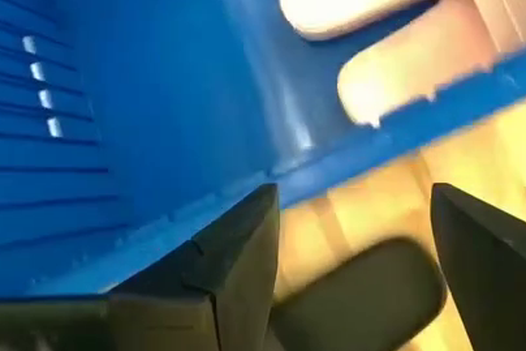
the black slide seen at (359,292) forward distance from tips along the tool axis:
21.0 centimeters
gripper-frame up/down to the black slide seen at (359,292):
down 22.0 centimeters
